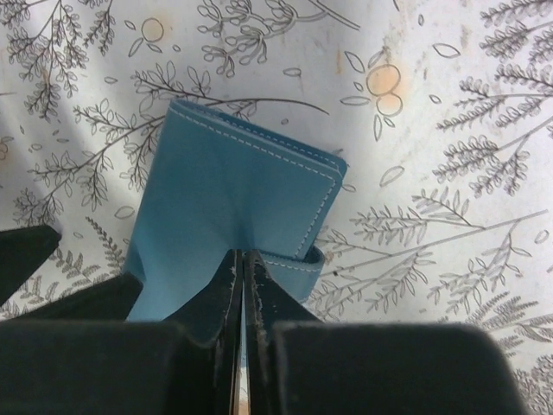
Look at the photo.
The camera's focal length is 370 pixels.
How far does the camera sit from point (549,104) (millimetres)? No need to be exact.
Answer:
about 150 mm
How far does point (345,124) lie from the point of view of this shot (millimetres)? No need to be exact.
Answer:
about 156 mm
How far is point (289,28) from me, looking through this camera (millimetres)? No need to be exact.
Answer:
about 145 mm
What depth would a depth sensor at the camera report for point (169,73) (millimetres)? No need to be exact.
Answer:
about 152 mm
